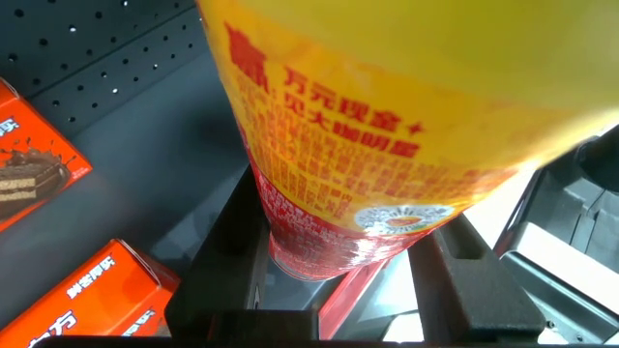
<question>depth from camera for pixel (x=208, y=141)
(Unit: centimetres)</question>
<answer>Close to 31.8 cm.</answer>
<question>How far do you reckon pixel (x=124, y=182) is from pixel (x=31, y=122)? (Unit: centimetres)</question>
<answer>That's roughly 8.2 cm.</answer>
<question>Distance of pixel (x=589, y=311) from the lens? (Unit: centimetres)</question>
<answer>36.4 cm, roughly.</answer>
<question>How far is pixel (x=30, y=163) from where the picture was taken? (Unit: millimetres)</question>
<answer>It's 244 mm away.</answer>
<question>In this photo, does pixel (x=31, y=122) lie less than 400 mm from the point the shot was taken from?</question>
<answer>Yes.</answer>
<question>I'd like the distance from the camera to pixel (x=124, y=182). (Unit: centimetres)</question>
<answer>Roughly 28.8 cm.</answer>
